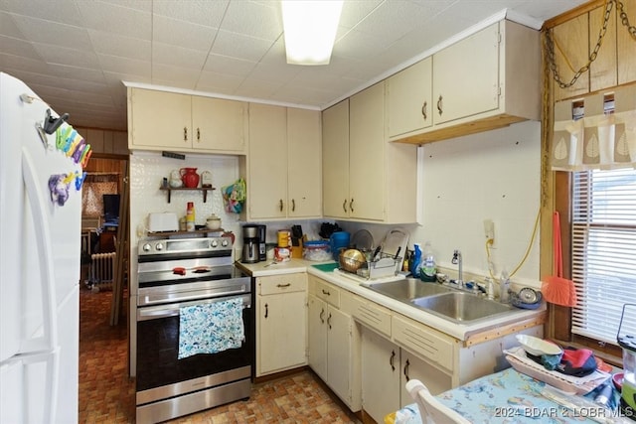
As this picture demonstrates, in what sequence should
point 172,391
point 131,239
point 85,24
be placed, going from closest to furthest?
point 85,24 → point 172,391 → point 131,239

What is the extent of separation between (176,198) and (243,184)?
60 cm

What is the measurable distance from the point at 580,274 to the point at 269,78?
2.19 m

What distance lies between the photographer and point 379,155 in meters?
2.42

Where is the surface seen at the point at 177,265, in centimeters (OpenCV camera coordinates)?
(-109, 41, 261)

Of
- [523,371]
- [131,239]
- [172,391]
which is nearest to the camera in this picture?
[523,371]

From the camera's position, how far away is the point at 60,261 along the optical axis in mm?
1029

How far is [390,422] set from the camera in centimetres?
114

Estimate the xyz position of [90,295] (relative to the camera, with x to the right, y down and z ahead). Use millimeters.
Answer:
(-3484, 1281, 5180)

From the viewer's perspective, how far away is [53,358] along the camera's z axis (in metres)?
0.84

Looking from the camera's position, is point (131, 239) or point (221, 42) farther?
point (131, 239)

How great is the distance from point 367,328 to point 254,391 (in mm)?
1095

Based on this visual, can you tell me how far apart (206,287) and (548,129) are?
7.33ft

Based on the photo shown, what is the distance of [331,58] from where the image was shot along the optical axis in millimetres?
2047

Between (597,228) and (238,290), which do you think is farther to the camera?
(238,290)

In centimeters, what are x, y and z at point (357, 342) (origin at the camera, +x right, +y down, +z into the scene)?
(26, 86, 223)

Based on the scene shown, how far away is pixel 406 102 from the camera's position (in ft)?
7.03

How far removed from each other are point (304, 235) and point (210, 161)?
44.4 inches

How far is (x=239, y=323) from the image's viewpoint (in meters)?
2.41

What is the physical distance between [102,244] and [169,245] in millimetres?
4310

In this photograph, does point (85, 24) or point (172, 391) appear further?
point (172, 391)

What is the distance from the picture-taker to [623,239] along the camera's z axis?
1475 millimetres

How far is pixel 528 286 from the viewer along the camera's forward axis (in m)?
1.78
